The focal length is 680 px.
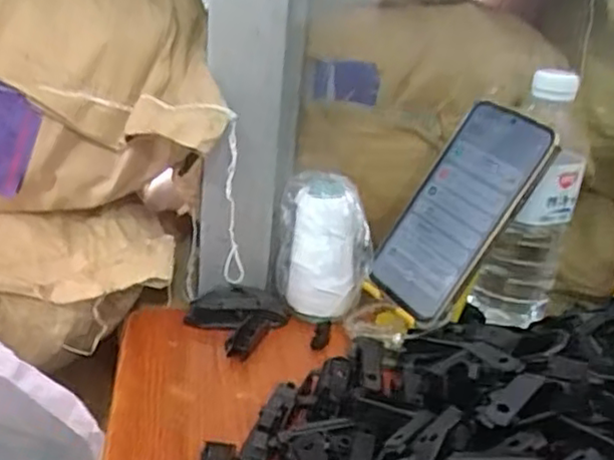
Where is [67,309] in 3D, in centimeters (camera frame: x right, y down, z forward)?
(-19.7, 6.5, 55.1)

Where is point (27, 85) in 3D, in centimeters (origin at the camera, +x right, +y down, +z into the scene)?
(-19.5, -10.1, 46.0)

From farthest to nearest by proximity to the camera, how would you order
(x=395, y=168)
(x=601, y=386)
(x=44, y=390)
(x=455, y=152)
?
(x=395, y=168), (x=455, y=152), (x=44, y=390), (x=601, y=386)

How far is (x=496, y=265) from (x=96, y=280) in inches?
12.41

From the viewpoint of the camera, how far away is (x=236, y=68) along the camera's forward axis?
1.731ft

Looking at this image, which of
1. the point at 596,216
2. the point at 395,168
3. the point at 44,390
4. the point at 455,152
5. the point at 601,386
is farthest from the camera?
the point at 596,216

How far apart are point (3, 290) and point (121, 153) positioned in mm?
148

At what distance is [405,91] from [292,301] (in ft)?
0.692

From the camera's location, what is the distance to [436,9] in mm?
611

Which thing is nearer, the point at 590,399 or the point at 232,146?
the point at 590,399

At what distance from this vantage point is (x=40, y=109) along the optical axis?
47.1 cm

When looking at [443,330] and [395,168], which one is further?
[395,168]

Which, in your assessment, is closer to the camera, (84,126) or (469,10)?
(84,126)

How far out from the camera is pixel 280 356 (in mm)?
510

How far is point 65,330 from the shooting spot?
560mm

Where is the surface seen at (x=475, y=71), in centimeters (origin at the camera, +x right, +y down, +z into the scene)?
(15.2, -14.4, 61.6)

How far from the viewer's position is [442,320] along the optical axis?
0.495 metres

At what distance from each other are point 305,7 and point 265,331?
30.8 centimetres

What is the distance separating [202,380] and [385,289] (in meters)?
0.157

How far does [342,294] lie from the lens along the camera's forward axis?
545 mm

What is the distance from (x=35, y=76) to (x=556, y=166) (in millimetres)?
390

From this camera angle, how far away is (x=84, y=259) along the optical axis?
0.547 meters

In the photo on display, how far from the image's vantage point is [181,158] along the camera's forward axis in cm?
51.5
